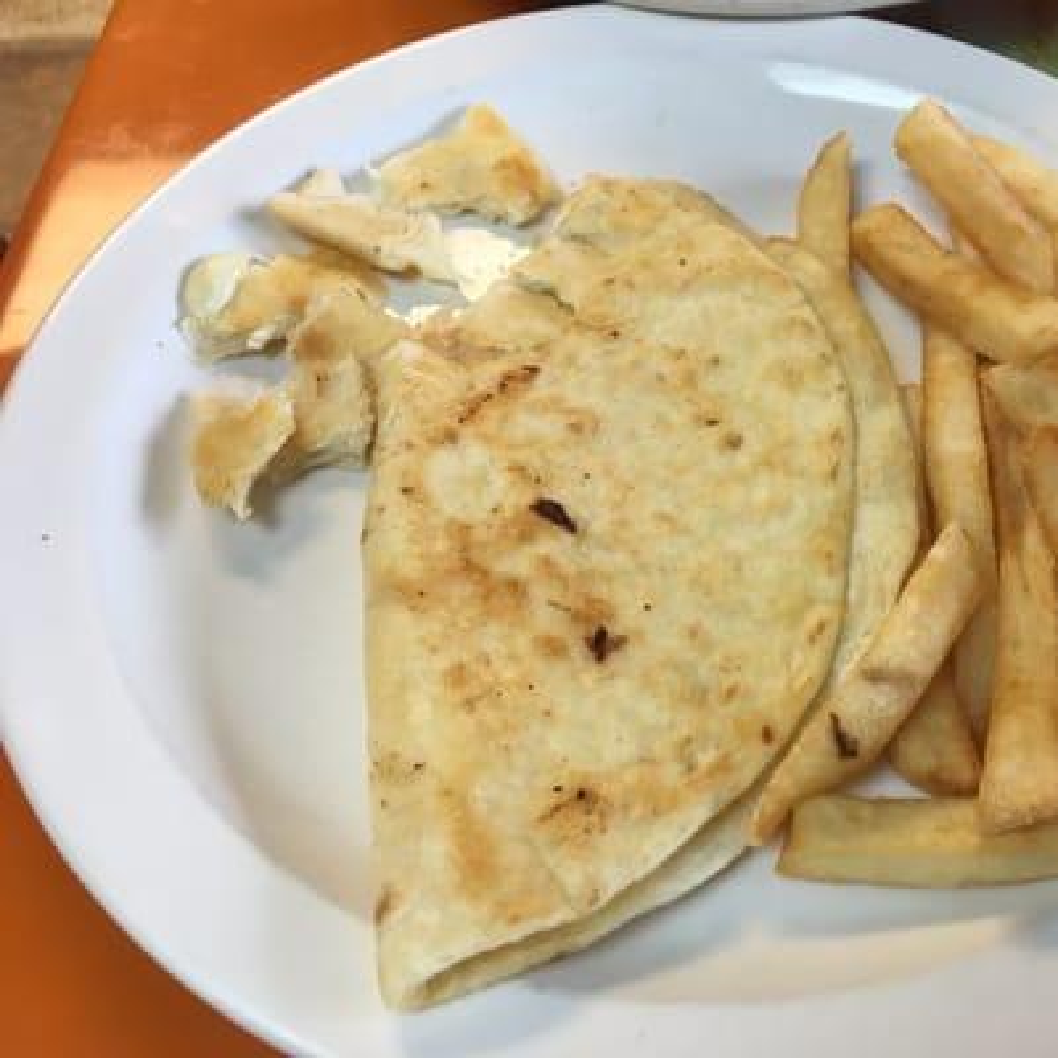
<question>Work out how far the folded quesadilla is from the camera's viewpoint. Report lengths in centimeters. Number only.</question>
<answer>40.9</answer>
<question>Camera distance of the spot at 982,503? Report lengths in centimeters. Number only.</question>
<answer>40.9</answer>
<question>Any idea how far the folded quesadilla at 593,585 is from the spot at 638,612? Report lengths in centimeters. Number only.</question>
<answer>0.9</answer>
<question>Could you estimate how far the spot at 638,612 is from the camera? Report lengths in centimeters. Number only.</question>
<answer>40.6</answer>
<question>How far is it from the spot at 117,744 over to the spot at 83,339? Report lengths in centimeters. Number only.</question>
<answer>8.9</answer>
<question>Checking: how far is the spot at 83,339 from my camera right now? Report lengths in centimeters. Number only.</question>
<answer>43.8</answer>
